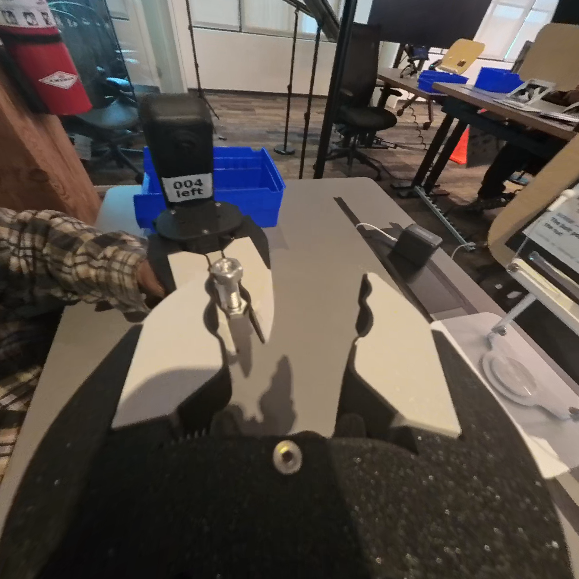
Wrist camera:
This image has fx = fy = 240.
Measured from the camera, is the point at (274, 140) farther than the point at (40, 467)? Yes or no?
Yes

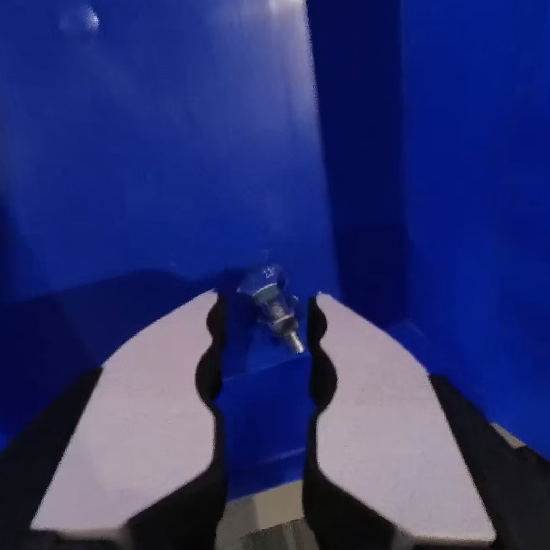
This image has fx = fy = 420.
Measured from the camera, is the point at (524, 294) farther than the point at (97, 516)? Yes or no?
Yes

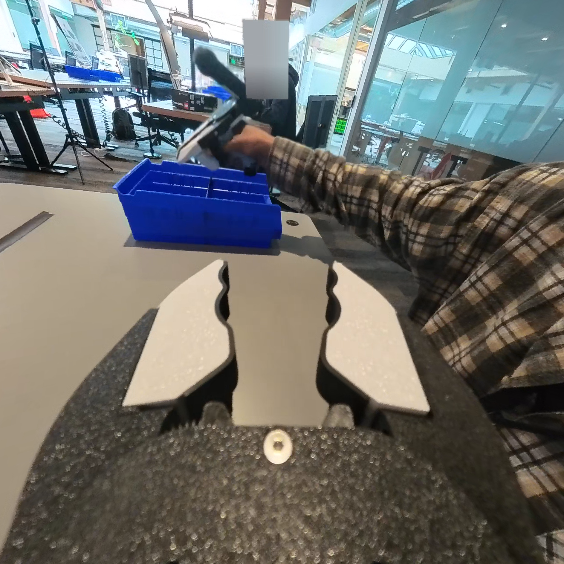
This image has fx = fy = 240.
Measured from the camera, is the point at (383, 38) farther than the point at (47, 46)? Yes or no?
No

